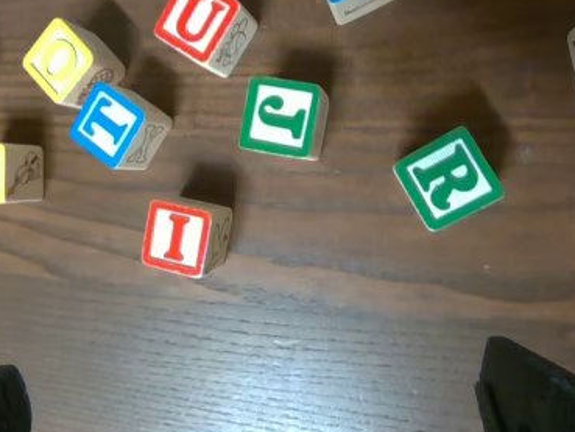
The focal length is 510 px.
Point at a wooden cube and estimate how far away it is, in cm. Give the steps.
Position in the image: (187, 231)
Edges: (180, 274), (194, 200)
Span in the image = sqrt((194 - 180)^2 + (274 - 200)^2) = 75 px
True span: about 3.3 cm
Depth = focal length * true span / span in the image = 510 * 3.3 / 75 = 22.4 cm
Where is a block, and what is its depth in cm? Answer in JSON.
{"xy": [208, 25], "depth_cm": 21.2}
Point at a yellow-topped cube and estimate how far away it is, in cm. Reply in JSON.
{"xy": [0, 169], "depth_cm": 24.8}
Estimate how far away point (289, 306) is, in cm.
23.9
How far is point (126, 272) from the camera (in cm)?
26.4
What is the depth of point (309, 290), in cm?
23.6
